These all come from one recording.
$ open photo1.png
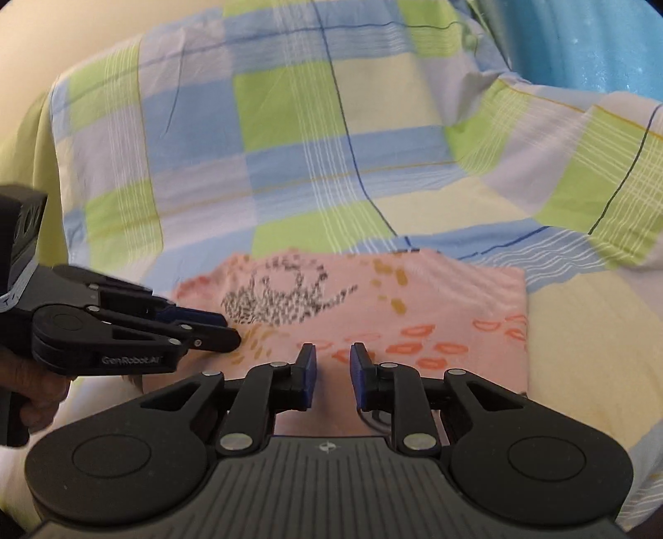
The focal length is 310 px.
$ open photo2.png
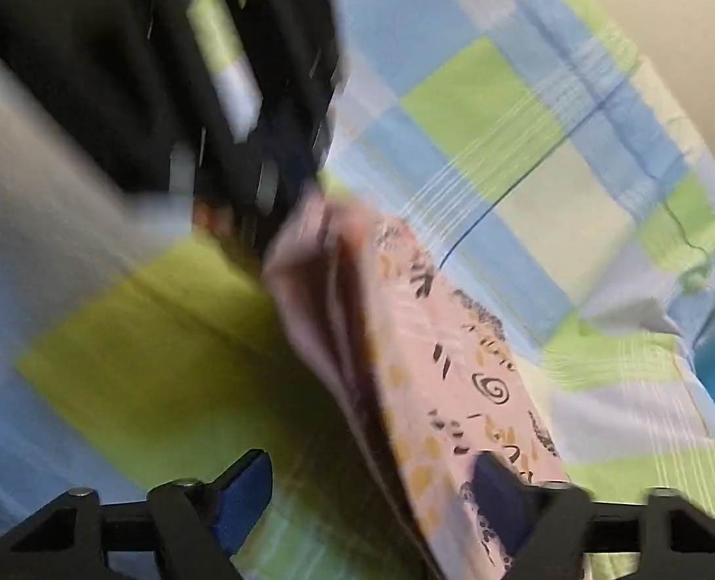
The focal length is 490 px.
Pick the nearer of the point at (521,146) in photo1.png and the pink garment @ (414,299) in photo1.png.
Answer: The pink garment @ (414,299) in photo1.png
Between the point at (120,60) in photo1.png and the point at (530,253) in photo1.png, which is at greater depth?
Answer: The point at (120,60) in photo1.png
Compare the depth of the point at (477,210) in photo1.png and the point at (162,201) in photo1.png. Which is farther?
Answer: The point at (162,201) in photo1.png
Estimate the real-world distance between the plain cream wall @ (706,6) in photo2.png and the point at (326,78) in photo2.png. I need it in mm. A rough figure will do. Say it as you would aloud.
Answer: One thousand two hundred twenty-two millimetres
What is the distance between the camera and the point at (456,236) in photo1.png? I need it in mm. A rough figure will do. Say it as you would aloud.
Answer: Three hundred nine millimetres
